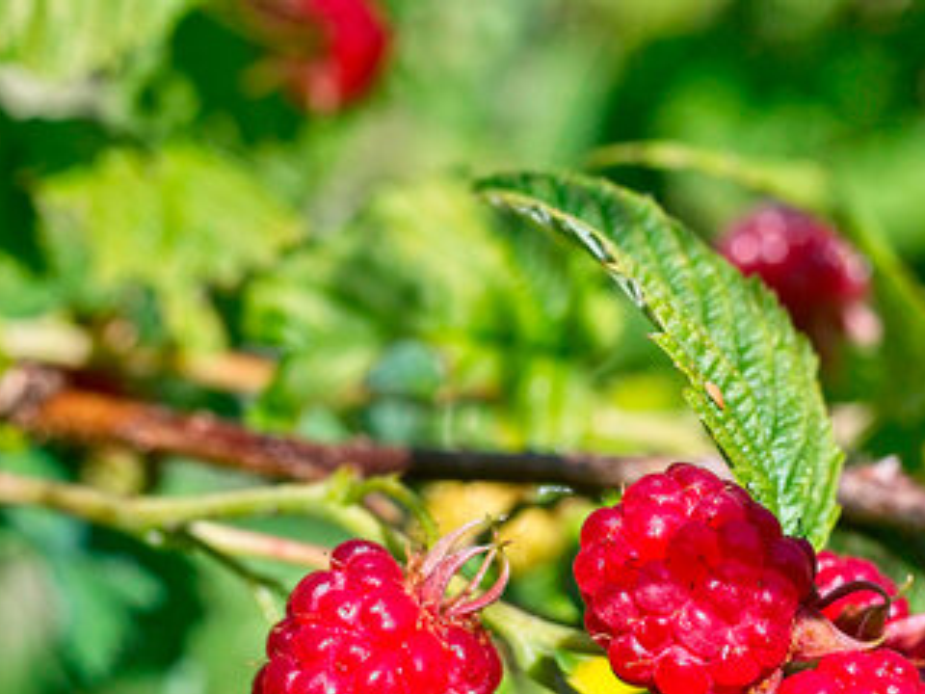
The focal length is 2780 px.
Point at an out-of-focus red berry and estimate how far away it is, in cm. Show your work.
Pixel: (805, 270)
Edges: (744, 218), (871, 328)
Apparent size = √((871 - 744)² + (328 - 218)²) = 168 px
Physical size ≈ 1.8 cm
Depth = focal length × physical size / apparent size = 2780 × 1.8 / 168 = 29.8 cm
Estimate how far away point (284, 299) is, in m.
0.286
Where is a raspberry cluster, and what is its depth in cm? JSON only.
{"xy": [776, 660], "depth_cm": 17.8}
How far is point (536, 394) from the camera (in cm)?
27.7
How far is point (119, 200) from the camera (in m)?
0.280
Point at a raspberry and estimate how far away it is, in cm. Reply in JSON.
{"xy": [374, 678], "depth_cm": 17.6}
